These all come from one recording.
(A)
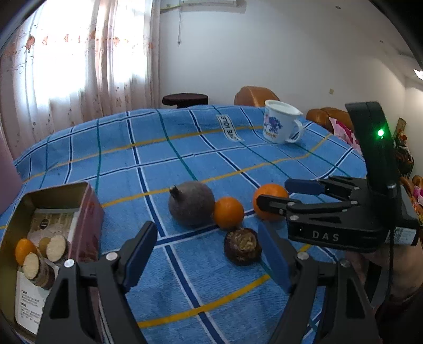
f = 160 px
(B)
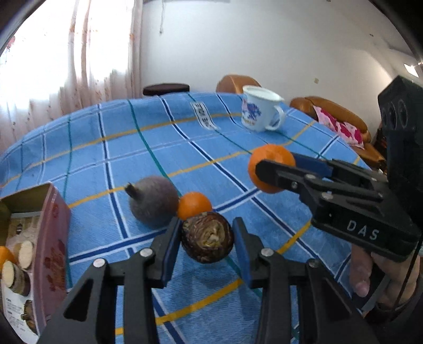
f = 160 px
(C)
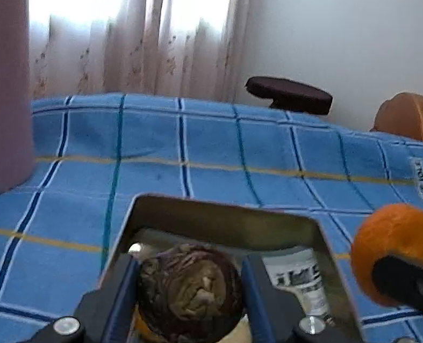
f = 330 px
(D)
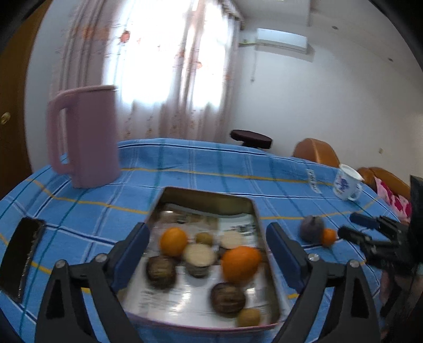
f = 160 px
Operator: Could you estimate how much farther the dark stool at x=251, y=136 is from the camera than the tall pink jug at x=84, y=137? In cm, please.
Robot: The dark stool at x=251, y=136 sits 185.8 centimetres further back.
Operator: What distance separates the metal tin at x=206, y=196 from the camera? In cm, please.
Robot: That's 26.0 centimetres.
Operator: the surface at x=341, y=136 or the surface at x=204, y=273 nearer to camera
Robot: The surface at x=204, y=273 is the nearer one.
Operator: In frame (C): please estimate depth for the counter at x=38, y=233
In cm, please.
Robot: The counter at x=38, y=233 sits about 24.6 centimetres away.
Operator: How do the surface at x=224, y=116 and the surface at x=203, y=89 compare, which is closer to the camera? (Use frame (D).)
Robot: The surface at x=203, y=89 sits closer.
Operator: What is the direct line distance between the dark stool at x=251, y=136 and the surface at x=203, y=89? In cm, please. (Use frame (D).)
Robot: Approximately 89.4 centimetres.
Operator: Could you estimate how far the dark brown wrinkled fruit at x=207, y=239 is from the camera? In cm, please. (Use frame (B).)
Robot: Around 9.9 centimetres.
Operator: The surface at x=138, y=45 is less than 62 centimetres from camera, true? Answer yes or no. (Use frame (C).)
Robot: no
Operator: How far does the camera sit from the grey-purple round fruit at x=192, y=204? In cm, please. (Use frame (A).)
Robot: 15.6 centimetres, roughly.
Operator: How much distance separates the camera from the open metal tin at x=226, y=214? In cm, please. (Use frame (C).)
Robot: The depth is 25.8 centimetres.
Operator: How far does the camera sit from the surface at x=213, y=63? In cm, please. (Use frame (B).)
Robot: Roughly 187.8 centimetres from the viewpoint.
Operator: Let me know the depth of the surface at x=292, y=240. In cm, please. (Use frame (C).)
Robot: Roughly 26.6 centimetres from the viewpoint.
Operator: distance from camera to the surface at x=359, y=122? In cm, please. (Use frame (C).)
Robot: The depth is 241.6 centimetres.
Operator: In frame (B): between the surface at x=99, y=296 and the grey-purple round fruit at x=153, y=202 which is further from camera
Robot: My answer is the grey-purple round fruit at x=153, y=202.
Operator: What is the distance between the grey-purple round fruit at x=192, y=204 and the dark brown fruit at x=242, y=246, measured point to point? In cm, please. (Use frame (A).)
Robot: I'd say 6.3 centimetres.
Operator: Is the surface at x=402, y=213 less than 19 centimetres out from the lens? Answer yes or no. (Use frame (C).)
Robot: yes
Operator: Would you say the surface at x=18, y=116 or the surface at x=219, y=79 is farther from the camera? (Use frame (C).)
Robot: My answer is the surface at x=219, y=79.
